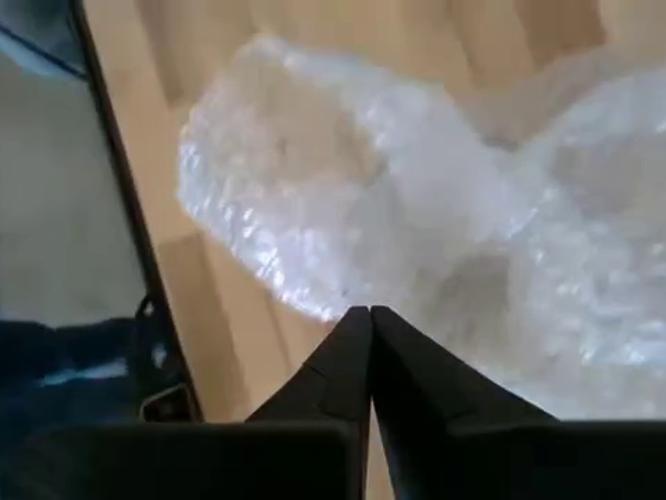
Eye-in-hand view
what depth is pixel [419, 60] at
Approximately 24.6 centimeters.
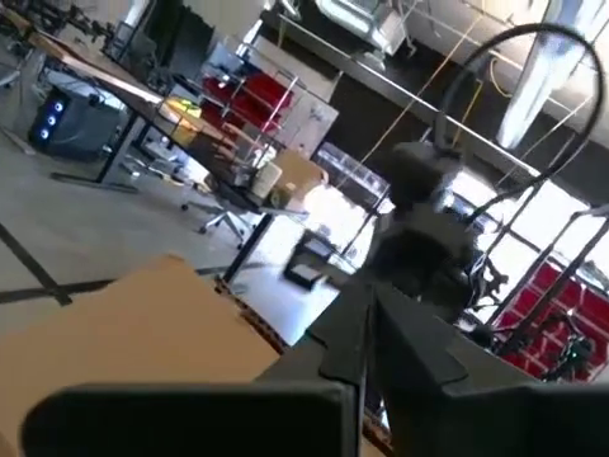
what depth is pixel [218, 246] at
Approximately 355.1 centimeters.
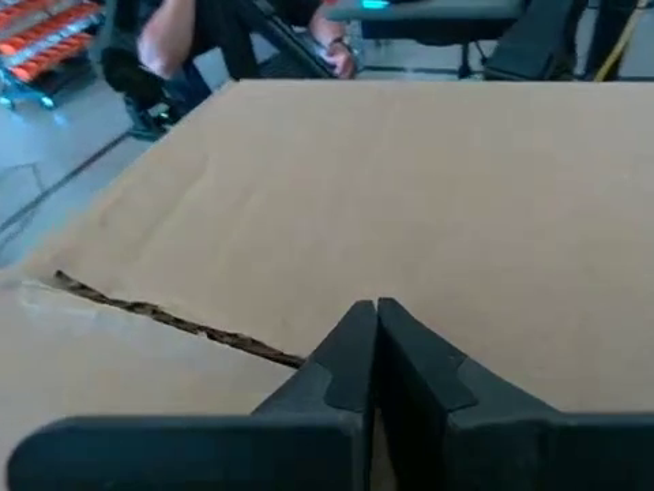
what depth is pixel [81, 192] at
Approximately 207.8 centimeters.
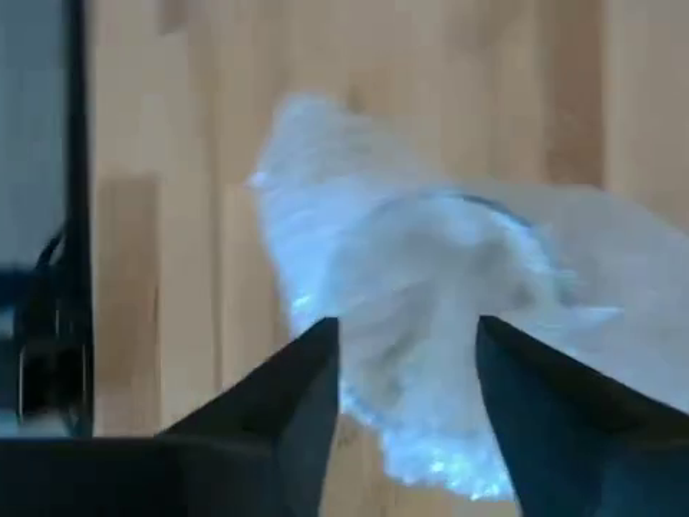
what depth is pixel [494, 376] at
Approximately 9.3 centimeters.
